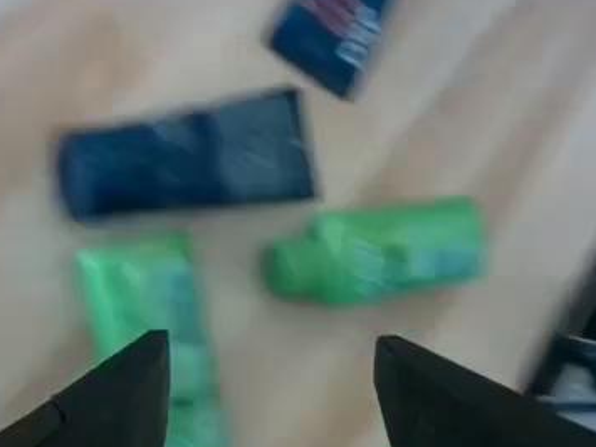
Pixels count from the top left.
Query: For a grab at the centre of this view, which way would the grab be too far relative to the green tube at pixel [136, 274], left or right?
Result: right
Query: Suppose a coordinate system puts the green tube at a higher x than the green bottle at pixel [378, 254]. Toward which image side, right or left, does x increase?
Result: left
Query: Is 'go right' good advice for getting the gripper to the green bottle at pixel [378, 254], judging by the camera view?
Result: yes
